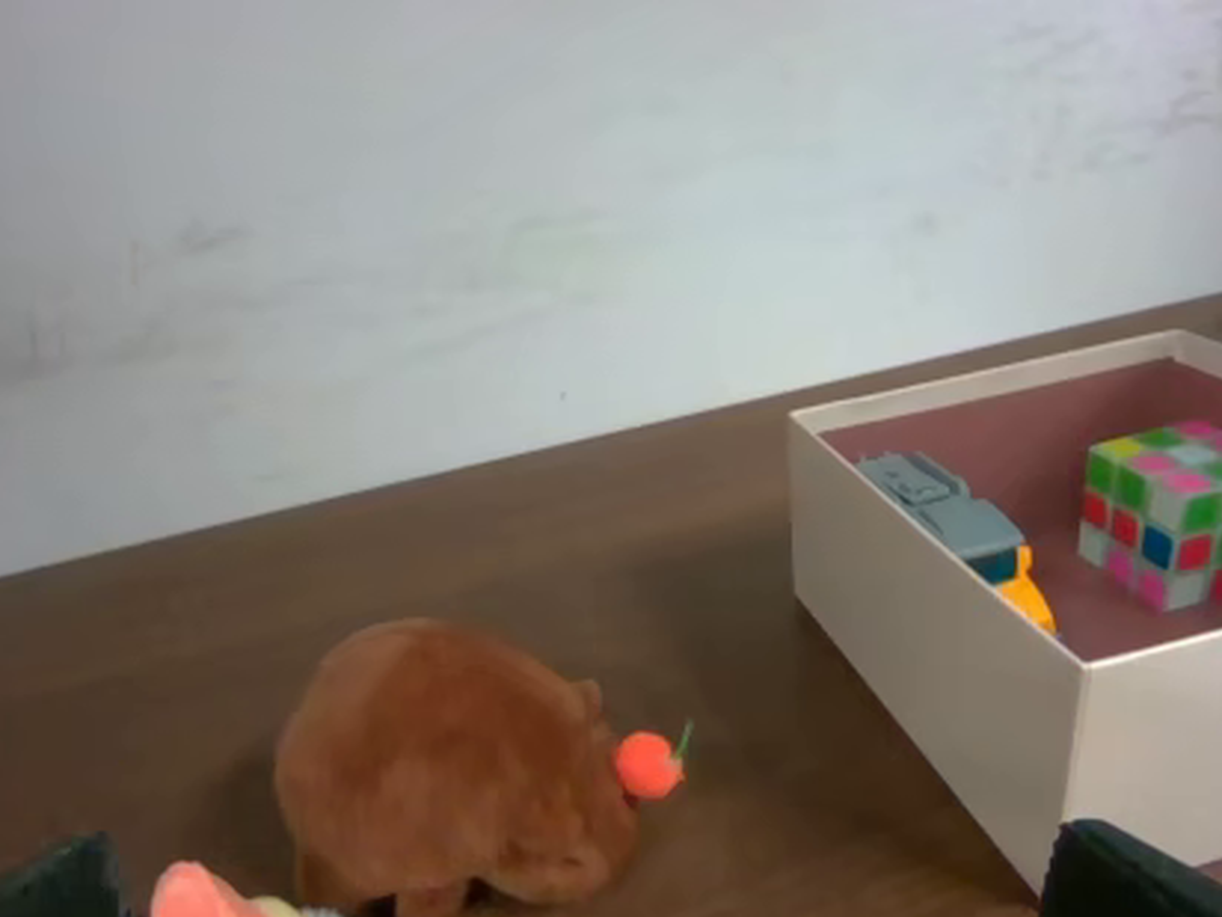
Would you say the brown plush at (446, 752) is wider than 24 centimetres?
No.
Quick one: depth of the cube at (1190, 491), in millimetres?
377 millimetres.
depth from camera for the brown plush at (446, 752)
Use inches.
11.1 inches.
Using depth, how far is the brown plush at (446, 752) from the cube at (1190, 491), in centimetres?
30.5 centimetres.
